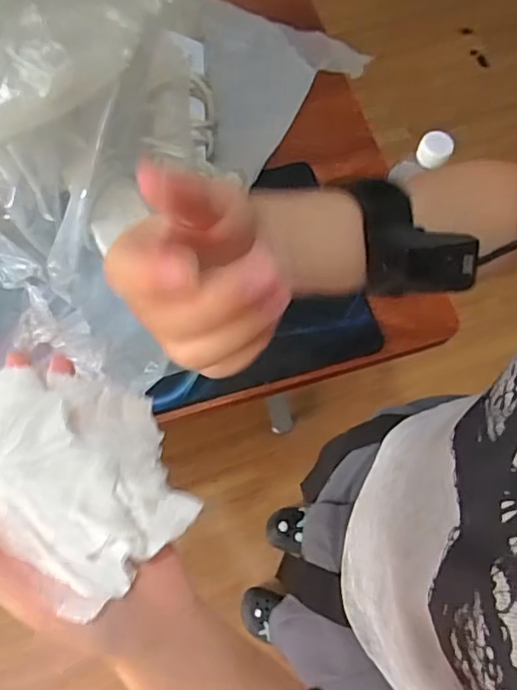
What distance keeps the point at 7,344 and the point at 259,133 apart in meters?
0.460

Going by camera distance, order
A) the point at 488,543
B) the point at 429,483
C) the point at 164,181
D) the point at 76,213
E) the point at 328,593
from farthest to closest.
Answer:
the point at 76,213, the point at 328,593, the point at 429,483, the point at 488,543, the point at 164,181

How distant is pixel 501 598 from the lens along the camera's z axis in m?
0.230

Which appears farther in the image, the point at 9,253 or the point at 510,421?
the point at 9,253

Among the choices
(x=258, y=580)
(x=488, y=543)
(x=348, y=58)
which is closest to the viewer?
(x=488, y=543)

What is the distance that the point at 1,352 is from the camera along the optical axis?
711 mm

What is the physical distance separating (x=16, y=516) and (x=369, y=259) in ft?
0.779

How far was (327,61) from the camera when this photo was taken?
3.108 ft

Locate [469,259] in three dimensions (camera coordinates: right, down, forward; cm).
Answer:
(12.1, -4.8, 34.0)

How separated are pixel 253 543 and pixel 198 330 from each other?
126.3 centimetres

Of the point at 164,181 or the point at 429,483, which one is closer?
the point at 164,181

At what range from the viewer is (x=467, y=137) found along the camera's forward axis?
2008mm

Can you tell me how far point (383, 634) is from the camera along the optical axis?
1.196 feet

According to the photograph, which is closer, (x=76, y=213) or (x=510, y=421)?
(x=510, y=421)

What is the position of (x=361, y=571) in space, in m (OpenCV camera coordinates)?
(0.070, 0.154, 0.378)

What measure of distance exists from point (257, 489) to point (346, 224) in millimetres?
1155

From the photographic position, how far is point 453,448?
12.04 inches

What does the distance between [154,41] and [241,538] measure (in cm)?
105.6

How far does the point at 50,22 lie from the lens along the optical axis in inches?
23.62

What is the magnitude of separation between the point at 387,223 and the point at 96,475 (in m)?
0.216

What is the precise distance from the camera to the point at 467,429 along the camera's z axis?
299 millimetres

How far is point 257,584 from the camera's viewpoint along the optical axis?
135.3cm

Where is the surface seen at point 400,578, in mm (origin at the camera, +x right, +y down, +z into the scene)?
(80, 132, 315)
